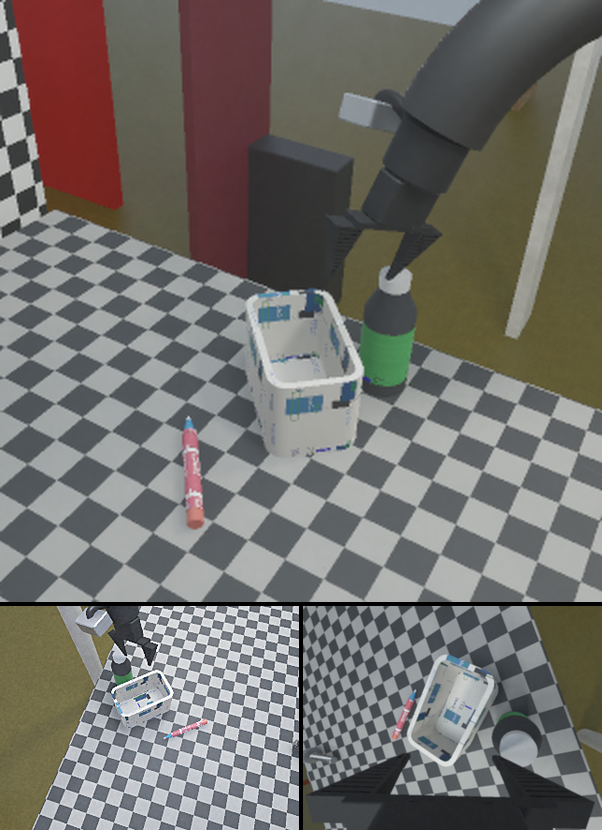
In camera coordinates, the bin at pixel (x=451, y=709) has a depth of 28 cm.
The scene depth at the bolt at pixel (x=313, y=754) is 43 cm.
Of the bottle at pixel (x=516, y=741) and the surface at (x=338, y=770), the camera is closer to the bottle at pixel (x=516, y=741).
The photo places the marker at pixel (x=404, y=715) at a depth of 31 cm.
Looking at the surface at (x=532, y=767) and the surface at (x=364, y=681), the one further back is the surface at (x=364, y=681).
